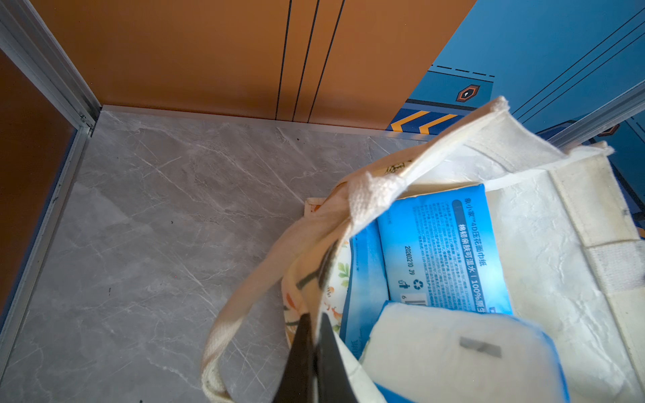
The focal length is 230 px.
Is the spot at pixel 318,42 nearer the camera than the spot at pixel 462,212, or is it the reverse? Use a full sentence. Looking at the spot at pixel 318,42 and the spot at pixel 462,212, what sits nearer the lens is the spot at pixel 462,212.
how far away is the spot at pixel 462,212 from the spot at pixel 100,131
Use a full sentence. The vector from the spot at pixel 100,131 to the spot at pixel 462,212 has a length of 52.9 centimeters.
Tell me the distance from the viewpoint to the spot at pixel 96,203. Use a full sentence. The range from the camera to the spot at pixel 96,203 is 32.8 centimeters.
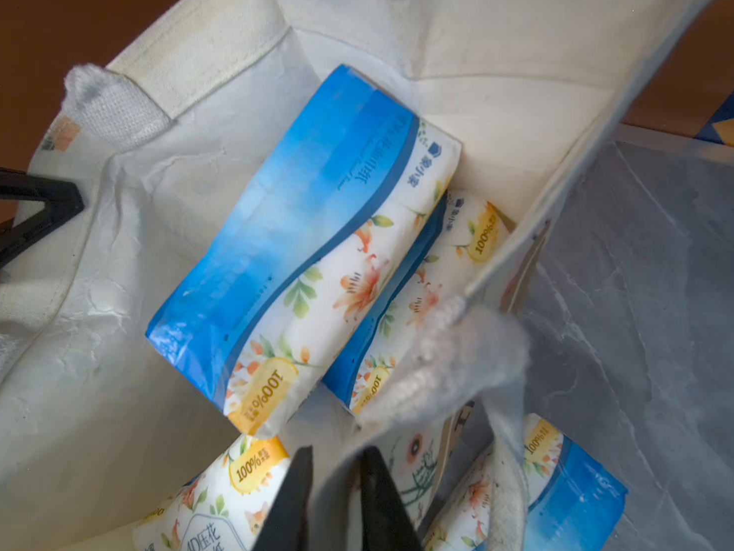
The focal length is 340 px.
Is the spot at pixel 389,154 nearer the camera than the spot at pixel 688,225, or is it the reverse? Use a full sentence. Looking at the spot at pixel 389,154 and the spot at pixel 688,225, what sits nearer the lens is the spot at pixel 389,154.
how far away is the spot at pixel 389,154 from the spot at pixel 714,343
Use a full sentence. The vector from the spot at pixel 714,343 to the spot at pixel 389,154 has a length of 34.1 centimeters.
Tell me the distance from the viewpoint to the spot at pixel 725,212. Use a full sentence. The range from the camera to the spot at pixel 725,212 is 33.9 centimeters.
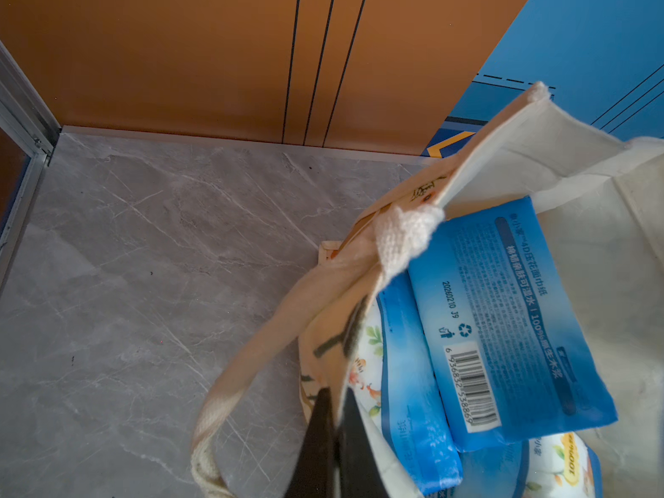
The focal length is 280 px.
Is the spot at pixel 532,337 nearer the camera than the spot at pixel 146,95, or is it the reverse? Use a full sentence. Looking at the spot at pixel 532,337 and the spot at pixel 146,95, what sits nearer the lens is the spot at pixel 532,337.
how far away is the spot at pixel 185,20 from the spot at pixel 146,95
Use a full sentence. The vector from the spot at pixel 146,95 to the spot at pixel 185,20 has a length of 12.4 centimeters.
Tell me the distance from the viewpoint to the spot at pixel 518,383. Use a full sentence. The range from the camera to the spot at pixel 518,383 is 17.8 centimeters.
